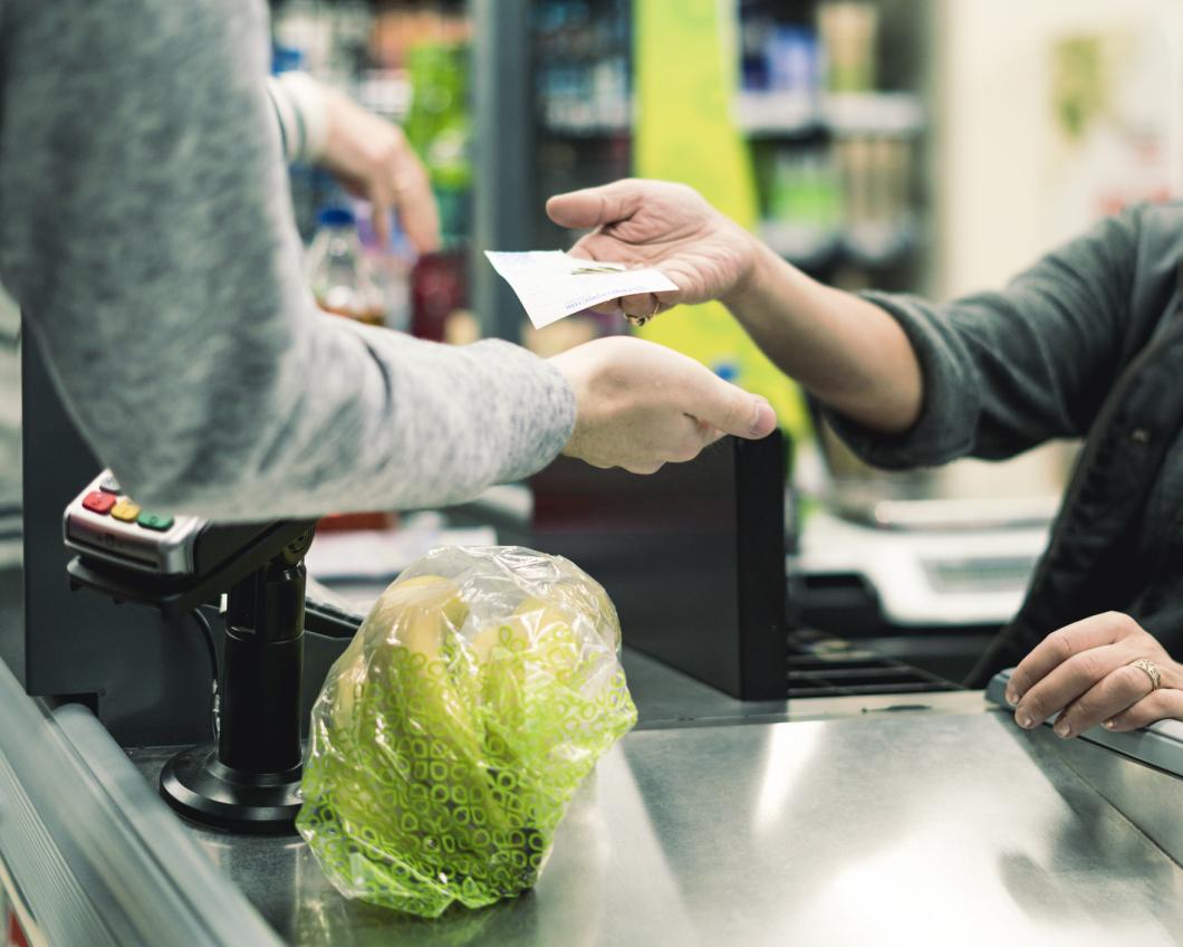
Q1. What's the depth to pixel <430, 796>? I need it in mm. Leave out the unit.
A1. 1121

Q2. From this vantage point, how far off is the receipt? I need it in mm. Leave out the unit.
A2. 1350

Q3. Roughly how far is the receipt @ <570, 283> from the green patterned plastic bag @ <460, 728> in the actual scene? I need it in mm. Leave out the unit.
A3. 352

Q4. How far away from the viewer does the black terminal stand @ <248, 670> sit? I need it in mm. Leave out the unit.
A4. 1218

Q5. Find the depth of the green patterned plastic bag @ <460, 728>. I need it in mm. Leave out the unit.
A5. 1120

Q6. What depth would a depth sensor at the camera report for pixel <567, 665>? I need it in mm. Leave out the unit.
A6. 1134

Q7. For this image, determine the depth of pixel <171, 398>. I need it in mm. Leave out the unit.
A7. 996

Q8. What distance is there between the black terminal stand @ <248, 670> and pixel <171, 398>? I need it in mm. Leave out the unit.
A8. 269

